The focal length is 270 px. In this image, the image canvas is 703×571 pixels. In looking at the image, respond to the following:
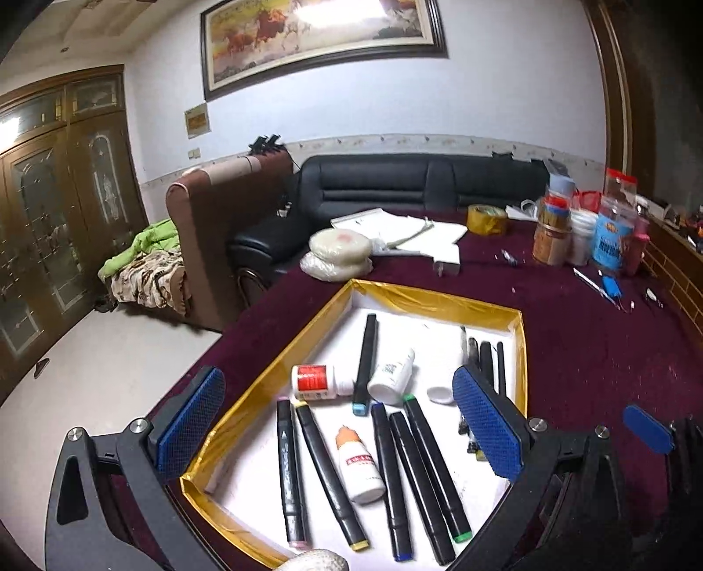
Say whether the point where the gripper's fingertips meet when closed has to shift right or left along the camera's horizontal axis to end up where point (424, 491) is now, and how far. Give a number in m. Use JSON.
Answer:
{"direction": "right", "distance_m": 0.063}

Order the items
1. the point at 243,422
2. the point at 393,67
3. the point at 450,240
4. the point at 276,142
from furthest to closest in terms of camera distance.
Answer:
the point at 276,142, the point at 393,67, the point at 450,240, the point at 243,422

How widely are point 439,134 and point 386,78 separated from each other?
1.660 ft

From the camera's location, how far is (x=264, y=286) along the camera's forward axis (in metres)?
1.391

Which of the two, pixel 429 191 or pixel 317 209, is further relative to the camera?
pixel 317 209

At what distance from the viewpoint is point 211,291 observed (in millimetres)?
1308

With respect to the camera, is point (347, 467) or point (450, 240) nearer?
point (347, 467)

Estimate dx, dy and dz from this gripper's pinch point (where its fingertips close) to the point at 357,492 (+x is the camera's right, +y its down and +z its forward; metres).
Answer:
(0.013, 0.104, 0.016)

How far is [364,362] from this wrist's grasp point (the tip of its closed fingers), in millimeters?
148

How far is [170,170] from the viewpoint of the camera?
220.9cm

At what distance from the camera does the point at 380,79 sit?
133.9 cm

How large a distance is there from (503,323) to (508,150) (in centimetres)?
163.3

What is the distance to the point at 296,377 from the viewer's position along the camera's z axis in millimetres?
235

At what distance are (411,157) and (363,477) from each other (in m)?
1.616

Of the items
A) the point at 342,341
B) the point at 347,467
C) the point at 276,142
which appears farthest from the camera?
the point at 276,142

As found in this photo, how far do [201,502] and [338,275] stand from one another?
36.2 centimetres

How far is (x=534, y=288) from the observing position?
1.212 ft

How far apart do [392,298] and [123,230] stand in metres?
3.168

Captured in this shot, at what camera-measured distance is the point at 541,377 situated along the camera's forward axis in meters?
0.229

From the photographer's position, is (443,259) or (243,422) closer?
(243,422)

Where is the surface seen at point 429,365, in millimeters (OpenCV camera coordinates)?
(97, 81, 270)

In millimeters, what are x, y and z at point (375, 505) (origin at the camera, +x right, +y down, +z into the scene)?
(27, 162, 154)

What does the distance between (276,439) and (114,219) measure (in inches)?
124.11

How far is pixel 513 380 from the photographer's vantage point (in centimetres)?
22.2

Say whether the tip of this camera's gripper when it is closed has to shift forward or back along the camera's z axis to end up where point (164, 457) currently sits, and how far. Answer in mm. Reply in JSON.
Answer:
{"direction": "back", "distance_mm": 75}

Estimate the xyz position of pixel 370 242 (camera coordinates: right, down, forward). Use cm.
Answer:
(5.5, -8.3, 46.7)

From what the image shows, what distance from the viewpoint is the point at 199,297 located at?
1.363 metres
